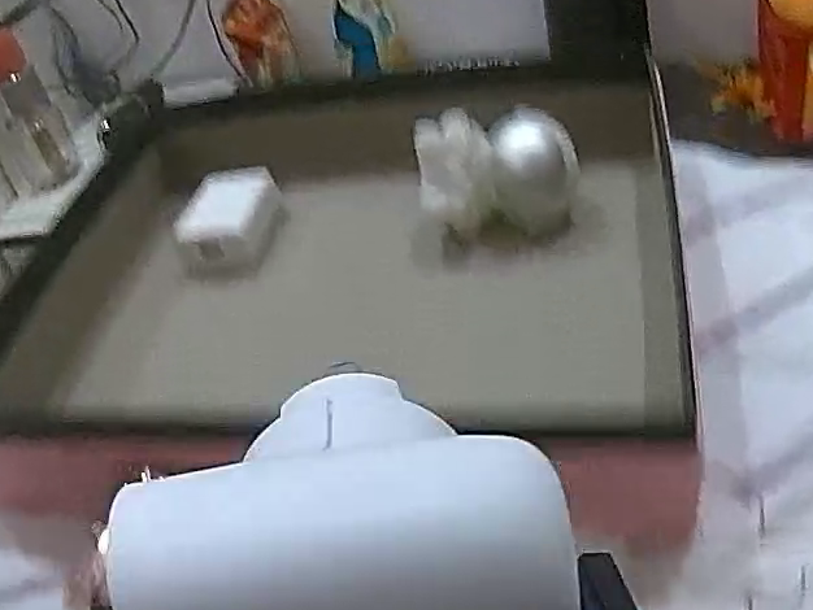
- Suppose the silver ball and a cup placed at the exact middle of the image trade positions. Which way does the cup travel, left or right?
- right
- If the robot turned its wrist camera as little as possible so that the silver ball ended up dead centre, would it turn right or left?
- right
